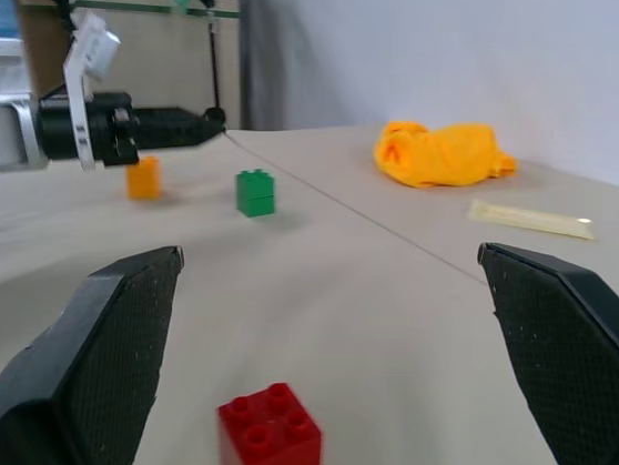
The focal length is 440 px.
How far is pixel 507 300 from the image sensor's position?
91 mm

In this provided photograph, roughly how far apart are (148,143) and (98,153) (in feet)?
0.128

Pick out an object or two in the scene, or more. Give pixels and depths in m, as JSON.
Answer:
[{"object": "orange-yellow cube", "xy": [143, 178], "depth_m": 0.483}, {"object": "red cube", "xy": [271, 440], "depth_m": 0.163}]

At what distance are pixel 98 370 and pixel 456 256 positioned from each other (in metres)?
0.363

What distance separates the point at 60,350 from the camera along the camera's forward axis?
0.200 feet

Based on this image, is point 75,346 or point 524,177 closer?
point 75,346

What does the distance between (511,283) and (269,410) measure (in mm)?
121

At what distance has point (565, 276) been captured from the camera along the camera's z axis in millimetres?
74

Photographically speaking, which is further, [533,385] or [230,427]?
[230,427]

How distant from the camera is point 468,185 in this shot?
598mm

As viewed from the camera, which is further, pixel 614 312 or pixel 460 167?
pixel 460 167

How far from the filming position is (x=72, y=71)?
0.326 metres

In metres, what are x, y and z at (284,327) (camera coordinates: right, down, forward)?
(-0.016, 0.062, 0.284)

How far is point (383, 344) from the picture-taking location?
0.271m

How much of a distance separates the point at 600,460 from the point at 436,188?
0.540m

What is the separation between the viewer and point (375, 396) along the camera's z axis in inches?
9.10

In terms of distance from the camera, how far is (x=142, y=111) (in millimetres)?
356

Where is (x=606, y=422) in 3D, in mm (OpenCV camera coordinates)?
(43, 27, 63)
